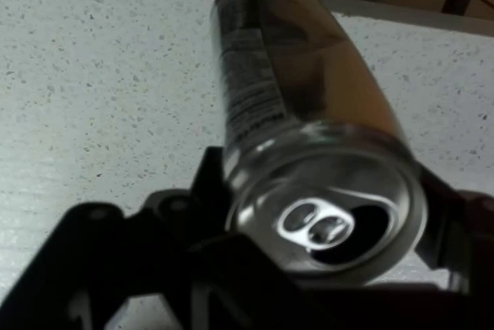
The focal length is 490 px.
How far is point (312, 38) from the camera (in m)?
0.179
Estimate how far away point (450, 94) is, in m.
0.338
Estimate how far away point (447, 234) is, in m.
0.103
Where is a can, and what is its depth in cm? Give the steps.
Location: (318, 163)
Edge pixels: (225, 132), (396, 120)
Size in the image = √((396 − 225)² + (132 − 120)²) = 171 px
Real size ≈ 5.0 cm
Distance = focal length × real size / size in the image = 490 × 5.0 / 171 = 14.3 cm
